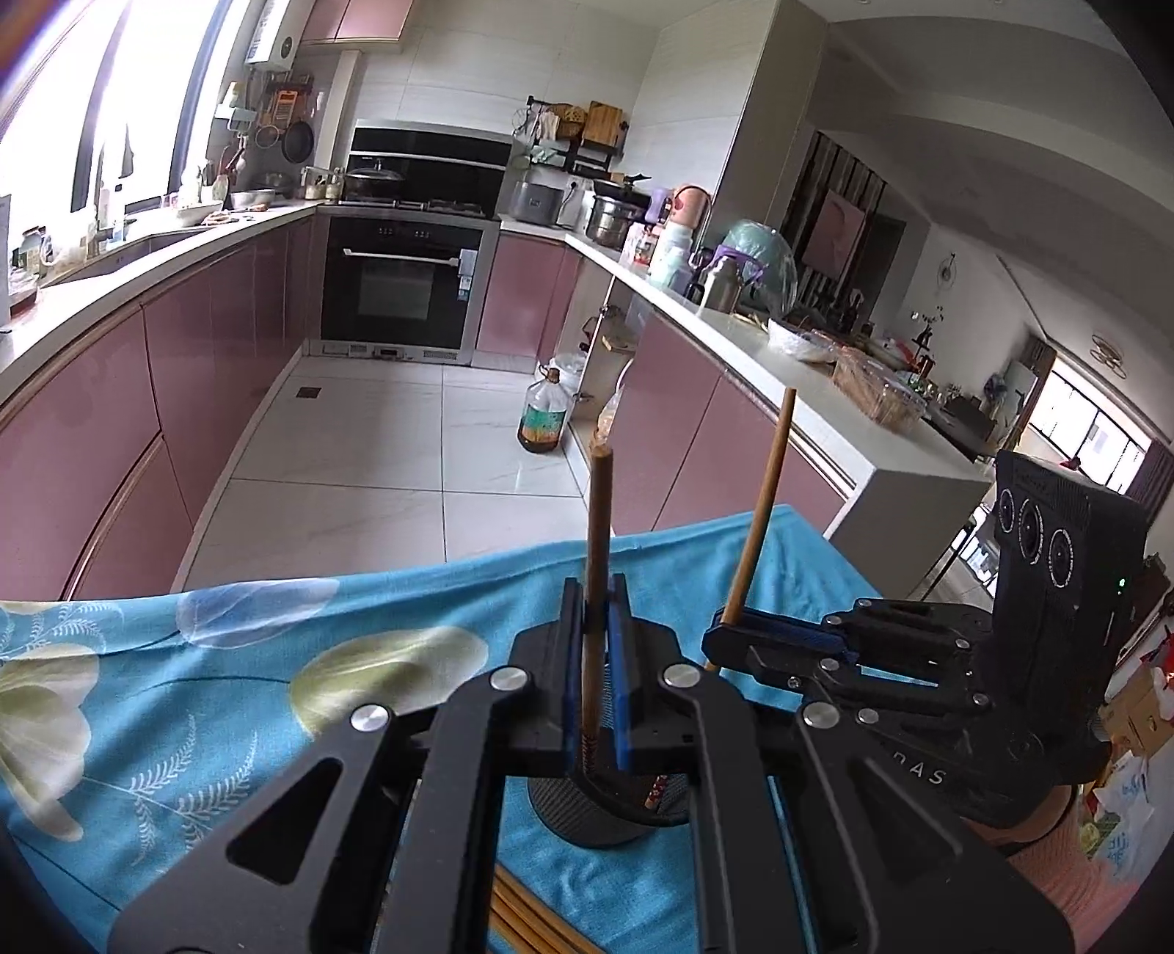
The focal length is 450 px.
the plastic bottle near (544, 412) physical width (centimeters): 17
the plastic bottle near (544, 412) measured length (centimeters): 35
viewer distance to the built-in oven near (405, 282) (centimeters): 192
